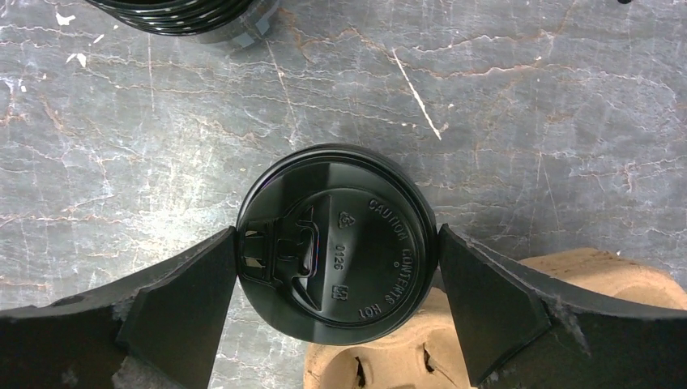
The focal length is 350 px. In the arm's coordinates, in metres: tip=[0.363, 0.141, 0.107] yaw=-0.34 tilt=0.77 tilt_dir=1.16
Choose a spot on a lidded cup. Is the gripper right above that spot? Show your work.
Lidded cup: at (336, 243)
Spot straight below the gripper: (338, 235)
Gap right in the picture ≈ -0.001 m
Gap up in the picture ≈ -0.003 m
Picture right, in the arm's axes = (cos(yaw), sin(yaw)) = (cos(-0.34), sin(-0.34)) = (0.943, -0.333)
Picture up, in the arm's axes = (-sin(yaw), cos(yaw)) = (0.333, 0.943)
Move = gap right · picture right + gap up · picture up = -0.001 · (0.943, -0.333) + (-0.003) · (0.333, 0.943) = (-0.002, -0.002) m
New position = tip + move = (0.363, 0.141) + (-0.002, -0.002) = (0.361, 0.139) m
Distance to move = √((-0.002)² + (-0.002)²) = 0.003 m
Lined up (within 0.02 m)? 0.003 < 0.02, so yes
